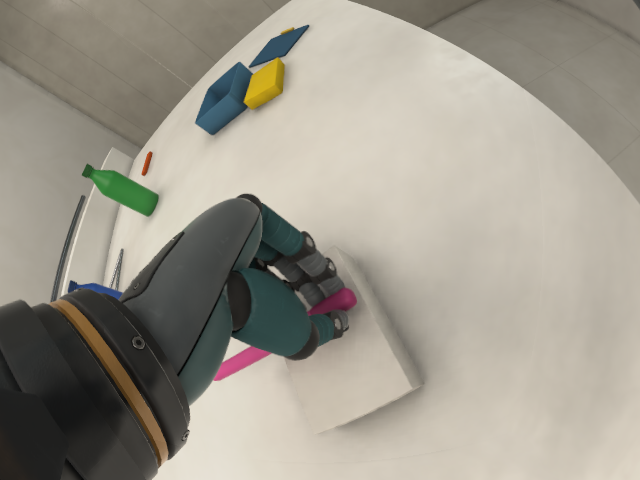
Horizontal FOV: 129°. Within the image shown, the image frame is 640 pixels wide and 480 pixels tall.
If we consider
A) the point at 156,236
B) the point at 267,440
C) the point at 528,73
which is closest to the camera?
the point at 267,440

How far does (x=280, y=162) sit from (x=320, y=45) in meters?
0.30

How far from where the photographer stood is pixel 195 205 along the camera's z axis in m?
0.50

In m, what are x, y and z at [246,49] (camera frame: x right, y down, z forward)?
(-0.247, -0.641, 0.783)

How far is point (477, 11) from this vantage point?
138.6cm

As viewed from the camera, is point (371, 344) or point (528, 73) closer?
point (371, 344)

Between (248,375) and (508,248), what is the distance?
11.07 inches

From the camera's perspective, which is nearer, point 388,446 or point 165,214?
point 388,446

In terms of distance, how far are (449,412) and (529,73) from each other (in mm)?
1687

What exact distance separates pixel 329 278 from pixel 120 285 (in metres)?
0.72

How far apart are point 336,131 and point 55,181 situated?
1676 mm

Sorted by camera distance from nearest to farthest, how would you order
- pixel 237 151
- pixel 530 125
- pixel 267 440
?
pixel 530 125
pixel 267 440
pixel 237 151

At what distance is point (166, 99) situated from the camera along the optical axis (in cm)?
160.4

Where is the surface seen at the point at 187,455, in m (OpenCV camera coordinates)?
(-0.186, 0.302, 0.286)

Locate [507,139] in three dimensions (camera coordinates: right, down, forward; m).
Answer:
(0.172, -0.092, 0.210)

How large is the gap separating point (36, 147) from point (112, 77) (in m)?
0.69

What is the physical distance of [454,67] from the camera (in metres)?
0.27

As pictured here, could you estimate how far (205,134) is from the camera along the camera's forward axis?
626 mm

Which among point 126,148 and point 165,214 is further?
point 126,148

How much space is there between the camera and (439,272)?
211 millimetres

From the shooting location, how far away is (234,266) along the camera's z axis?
0.10m

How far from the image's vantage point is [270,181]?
0.38 metres

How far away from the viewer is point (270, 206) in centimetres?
36.1
